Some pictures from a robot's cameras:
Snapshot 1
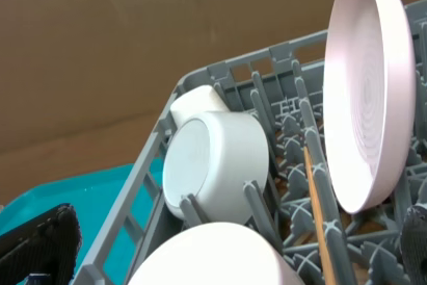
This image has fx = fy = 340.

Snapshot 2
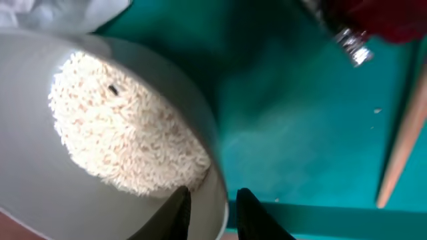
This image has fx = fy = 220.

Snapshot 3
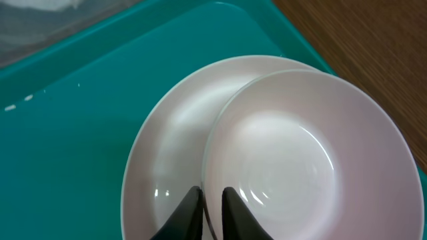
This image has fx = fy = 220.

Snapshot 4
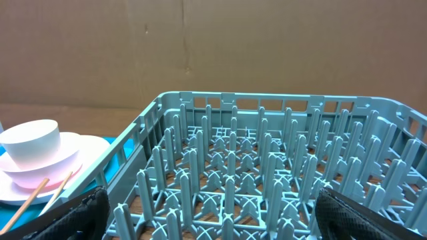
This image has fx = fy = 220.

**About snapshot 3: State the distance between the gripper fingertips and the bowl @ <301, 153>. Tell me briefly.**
Around 83 mm to the bowl @ <301, 153>.

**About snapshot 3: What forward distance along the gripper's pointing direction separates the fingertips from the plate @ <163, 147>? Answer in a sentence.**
That'd be 48 mm.

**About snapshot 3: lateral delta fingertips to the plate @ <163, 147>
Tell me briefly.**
Should be 31 mm left.

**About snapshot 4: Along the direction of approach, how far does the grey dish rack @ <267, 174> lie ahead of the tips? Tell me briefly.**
Around 169 mm forward.

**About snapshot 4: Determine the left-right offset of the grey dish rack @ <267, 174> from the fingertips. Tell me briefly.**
Just about 77 mm right.

